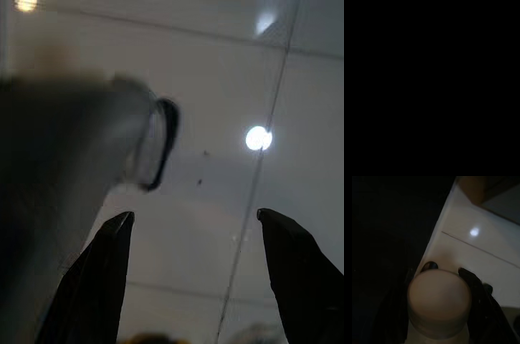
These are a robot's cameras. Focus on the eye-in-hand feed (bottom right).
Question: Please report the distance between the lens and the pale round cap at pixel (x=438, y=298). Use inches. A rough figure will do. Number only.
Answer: 3

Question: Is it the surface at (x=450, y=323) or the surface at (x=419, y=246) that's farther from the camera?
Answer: surface at (x=419, y=246)

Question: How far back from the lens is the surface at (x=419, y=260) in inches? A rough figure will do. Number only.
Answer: 26

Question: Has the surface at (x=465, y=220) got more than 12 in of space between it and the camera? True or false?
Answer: true

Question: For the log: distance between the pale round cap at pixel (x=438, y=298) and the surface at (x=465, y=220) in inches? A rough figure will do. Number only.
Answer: 25

